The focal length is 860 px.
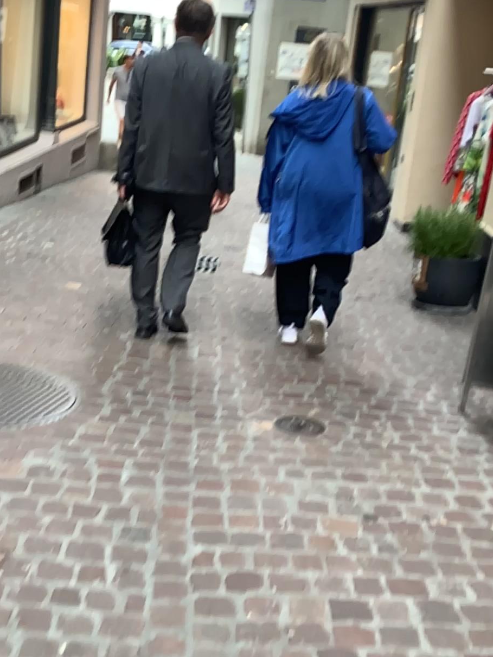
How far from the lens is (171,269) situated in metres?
4.32

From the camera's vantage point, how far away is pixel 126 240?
421cm

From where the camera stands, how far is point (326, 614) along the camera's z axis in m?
2.21

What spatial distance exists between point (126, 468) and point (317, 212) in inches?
73.1

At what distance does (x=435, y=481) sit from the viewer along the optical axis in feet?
9.97

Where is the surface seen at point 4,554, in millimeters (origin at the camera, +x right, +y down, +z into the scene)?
(-653, 609, 2325)

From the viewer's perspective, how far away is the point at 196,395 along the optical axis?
3661mm

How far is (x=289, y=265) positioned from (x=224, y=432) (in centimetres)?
129

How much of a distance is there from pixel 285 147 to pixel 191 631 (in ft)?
8.80

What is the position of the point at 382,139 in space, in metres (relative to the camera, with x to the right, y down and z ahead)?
(0.67, -0.93, 4.20)

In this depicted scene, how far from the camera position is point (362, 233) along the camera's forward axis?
4.27m

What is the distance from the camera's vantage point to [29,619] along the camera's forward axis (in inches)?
81.9

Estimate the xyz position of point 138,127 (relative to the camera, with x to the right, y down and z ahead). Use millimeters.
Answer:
(-513, -959, 4051)

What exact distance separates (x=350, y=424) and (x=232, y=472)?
720 mm

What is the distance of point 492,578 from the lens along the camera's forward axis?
2441 mm

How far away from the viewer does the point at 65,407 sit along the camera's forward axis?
3.37 metres
